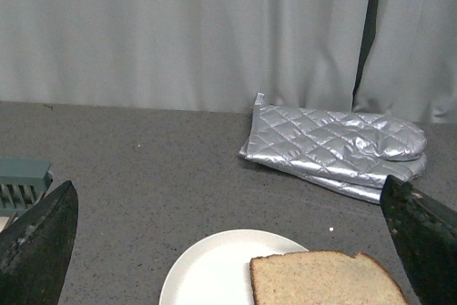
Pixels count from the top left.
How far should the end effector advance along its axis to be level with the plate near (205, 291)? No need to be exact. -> 15 cm.
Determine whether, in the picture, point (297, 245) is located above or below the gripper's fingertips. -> Below.
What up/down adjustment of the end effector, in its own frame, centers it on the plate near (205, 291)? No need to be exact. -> Down: 27 cm.
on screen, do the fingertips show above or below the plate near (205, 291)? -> Above.
